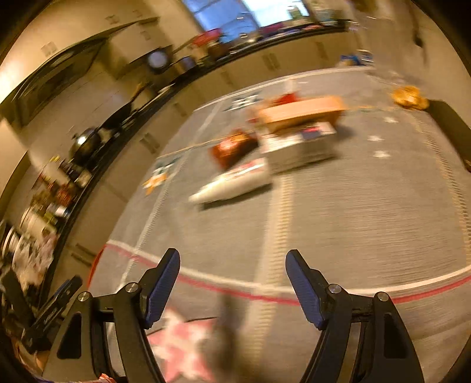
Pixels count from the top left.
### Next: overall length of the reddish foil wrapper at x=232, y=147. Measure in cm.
6.6 centimetres

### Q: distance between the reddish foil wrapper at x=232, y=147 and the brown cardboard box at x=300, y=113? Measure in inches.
4.2 inches

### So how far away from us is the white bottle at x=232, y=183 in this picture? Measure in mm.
195 millimetres

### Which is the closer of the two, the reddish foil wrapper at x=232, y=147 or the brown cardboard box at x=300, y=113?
The brown cardboard box

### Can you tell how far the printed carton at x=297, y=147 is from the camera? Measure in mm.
173 millimetres

